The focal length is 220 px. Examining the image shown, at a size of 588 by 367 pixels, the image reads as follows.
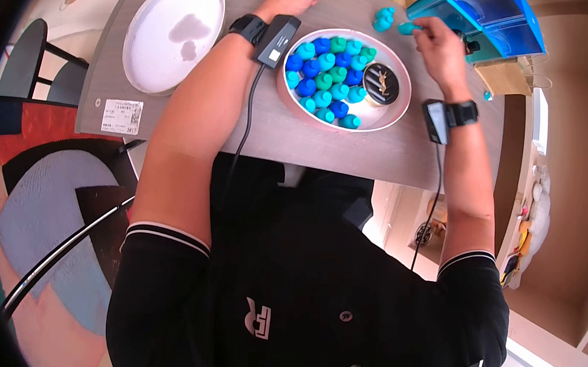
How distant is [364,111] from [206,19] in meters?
0.306

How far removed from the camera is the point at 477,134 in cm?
24.8

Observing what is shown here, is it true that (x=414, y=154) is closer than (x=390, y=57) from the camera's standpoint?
No

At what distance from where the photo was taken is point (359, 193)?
1.664ft

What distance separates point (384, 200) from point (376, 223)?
0.459ft

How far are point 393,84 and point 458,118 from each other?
0.121 m

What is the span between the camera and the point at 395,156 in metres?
0.376

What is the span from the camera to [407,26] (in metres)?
0.272

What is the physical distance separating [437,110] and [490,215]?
0.193 meters

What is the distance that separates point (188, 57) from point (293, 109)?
0.594 feet

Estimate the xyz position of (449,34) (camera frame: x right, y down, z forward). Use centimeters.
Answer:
(21.8, -22.2, 21.0)

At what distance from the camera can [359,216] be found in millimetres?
502

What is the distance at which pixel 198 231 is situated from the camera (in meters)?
0.197

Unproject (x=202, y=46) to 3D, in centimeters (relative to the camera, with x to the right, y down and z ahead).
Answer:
(-14.1, -20.1, 26.5)

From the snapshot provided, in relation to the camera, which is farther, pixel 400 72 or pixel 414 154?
pixel 414 154

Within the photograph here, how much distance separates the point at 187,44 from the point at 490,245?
1.770 ft

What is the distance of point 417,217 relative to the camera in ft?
3.388

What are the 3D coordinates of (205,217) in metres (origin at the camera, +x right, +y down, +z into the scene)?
(-0.095, 0.036, 0.224)

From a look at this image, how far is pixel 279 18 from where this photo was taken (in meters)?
0.210

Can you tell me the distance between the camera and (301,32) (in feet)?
0.956
